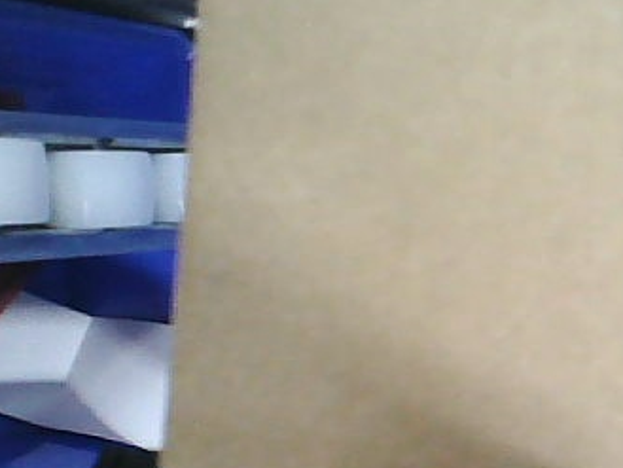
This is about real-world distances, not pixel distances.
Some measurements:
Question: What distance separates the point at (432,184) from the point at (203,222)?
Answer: 2.1 cm

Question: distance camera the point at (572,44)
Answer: 8.3 cm

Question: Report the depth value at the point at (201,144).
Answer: 8.8 cm

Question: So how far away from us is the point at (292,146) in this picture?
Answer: 8.7 cm

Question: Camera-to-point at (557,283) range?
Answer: 8.2 cm

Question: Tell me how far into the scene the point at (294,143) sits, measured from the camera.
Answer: 8.7 cm

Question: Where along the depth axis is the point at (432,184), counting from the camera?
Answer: 8.5 cm

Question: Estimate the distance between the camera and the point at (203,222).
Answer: 8.7 cm

